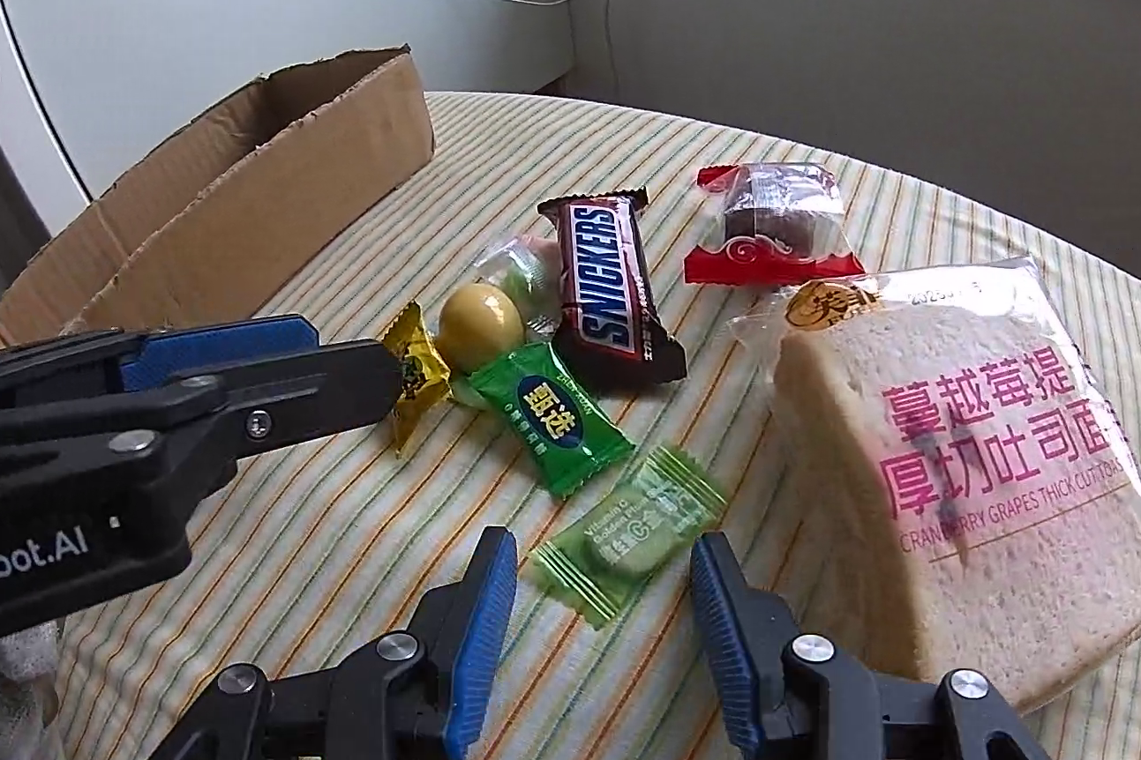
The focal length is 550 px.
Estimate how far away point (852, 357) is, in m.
0.11
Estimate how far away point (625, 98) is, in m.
0.65
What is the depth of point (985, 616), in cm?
7.7
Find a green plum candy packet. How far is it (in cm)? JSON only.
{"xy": [602, 560], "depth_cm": 12.3}
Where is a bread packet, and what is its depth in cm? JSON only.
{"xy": [994, 536], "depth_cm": 8.3}
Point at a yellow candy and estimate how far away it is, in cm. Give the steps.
Pixel: (479, 325)
Opposite edges: (437, 346), (514, 303)
Size in the image = sqrt((514 - 437)^2 + (346 - 303)^2) = 88 px
Physical size ≈ 2.7 cm
Distance from the camera = focal length * physical size / size in the image = 550 * 2.7 / 88 = 16.9 cm
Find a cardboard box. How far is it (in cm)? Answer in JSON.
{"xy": [195, 238], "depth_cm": 15.1}
